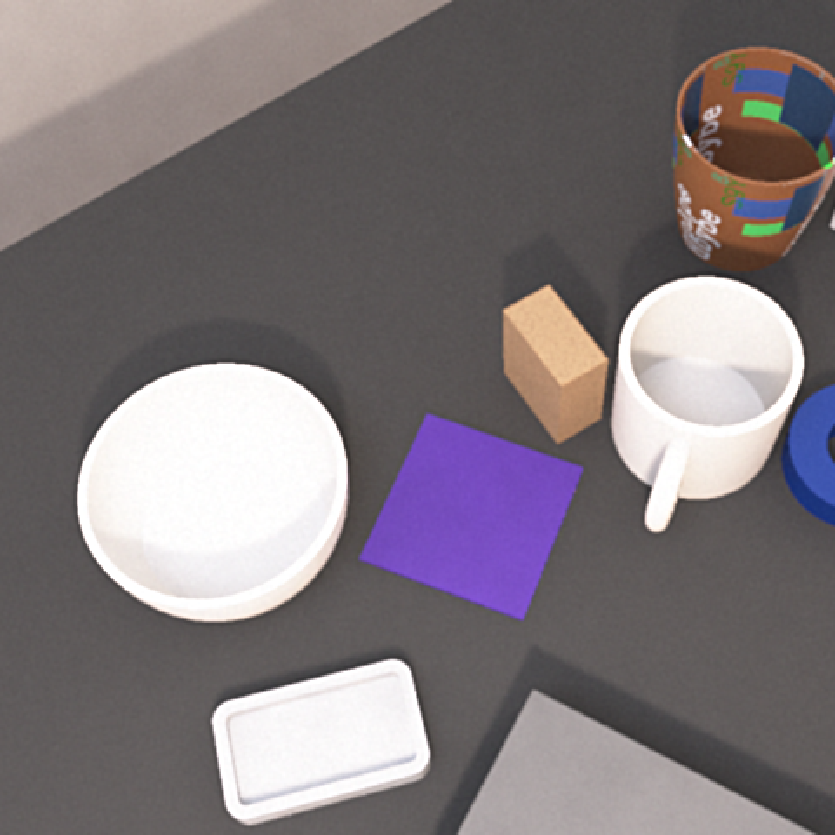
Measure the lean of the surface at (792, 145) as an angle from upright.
8 deg.
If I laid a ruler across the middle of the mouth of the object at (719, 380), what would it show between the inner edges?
70 millimetres.
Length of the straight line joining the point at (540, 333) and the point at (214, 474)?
165 millimetres.
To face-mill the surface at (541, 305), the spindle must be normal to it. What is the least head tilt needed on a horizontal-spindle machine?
90 deg.
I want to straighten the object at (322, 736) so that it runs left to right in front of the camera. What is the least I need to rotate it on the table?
13 deg.
